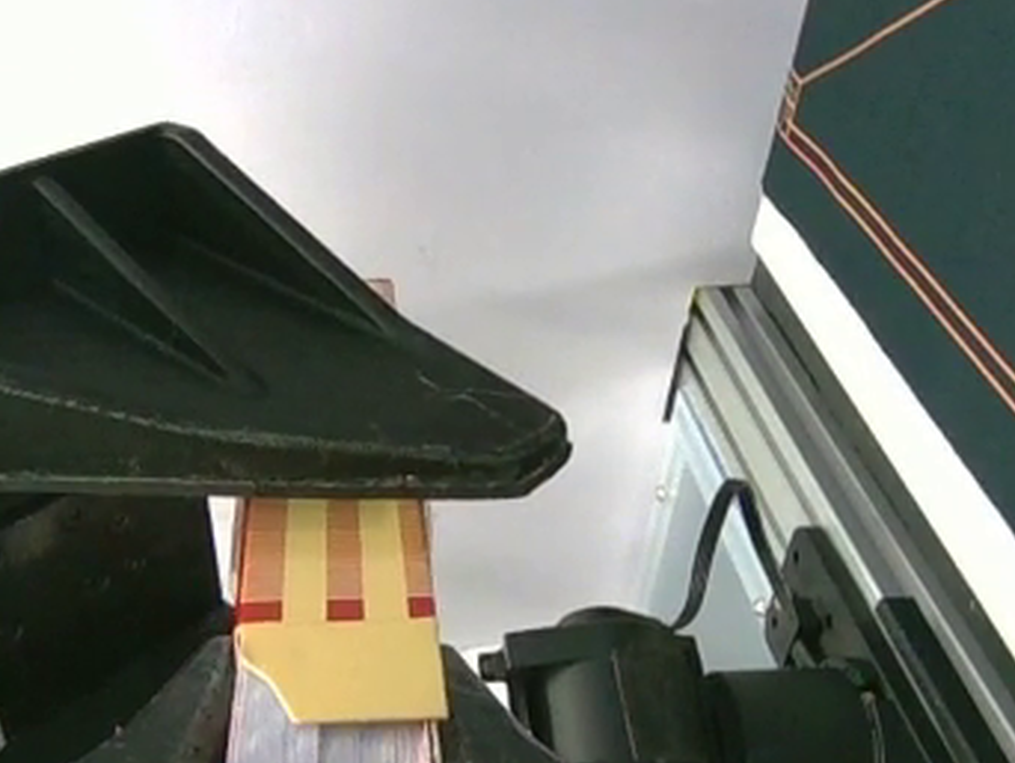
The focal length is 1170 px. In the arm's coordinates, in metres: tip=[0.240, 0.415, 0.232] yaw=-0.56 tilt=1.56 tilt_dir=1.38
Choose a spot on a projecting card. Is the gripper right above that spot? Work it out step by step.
Projecting card: pixel (336, 633)
Going straight down, the gripper lands at: (329, 659)
Error right in the image ≈ 0.028 m
Error up in the image ≈ -0.004 m
Image right, in the arm's axes = (cos(yaw), sin(yaw)) = (cos(-0.56), sin(-0.56)) = (0.847, -0.531)
Image up, in the arm's axes = (-sin(yaw), cos(yaw)) = (0.531, 0.847)
Move = error right × image right + error up × image up = 0.028 × (0.847, -0.531) + (-0.004) × (0.531, 0.847) = (0.022, -0.018) m
Target = tip + move = (0.240, 0.415) + (0.022, -0.018) = (0.262, 0.397) m
Length of the move = √(0.022² + (-0.018)²) = 0.028 m
Lined up (within 0.02 m)? 0.028 ≥ 0.02, so no
